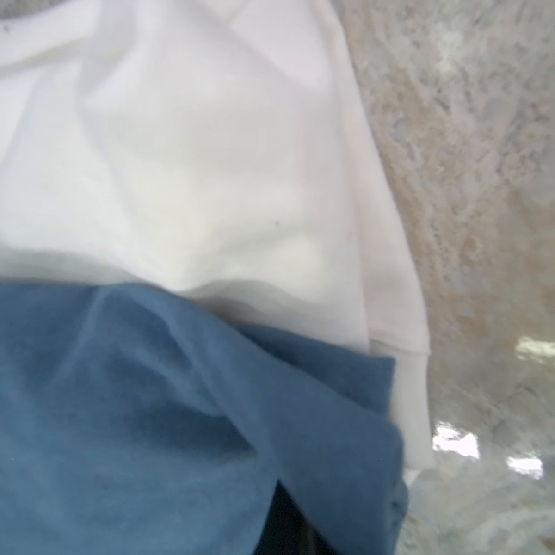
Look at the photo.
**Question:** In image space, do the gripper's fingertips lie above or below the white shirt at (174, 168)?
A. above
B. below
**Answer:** B

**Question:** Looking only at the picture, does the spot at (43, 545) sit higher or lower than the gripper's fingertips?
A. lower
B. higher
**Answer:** A

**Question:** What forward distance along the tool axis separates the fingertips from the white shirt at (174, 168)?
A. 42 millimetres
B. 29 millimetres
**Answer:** B

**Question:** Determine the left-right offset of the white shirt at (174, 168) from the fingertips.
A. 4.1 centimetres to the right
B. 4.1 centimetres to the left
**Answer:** B

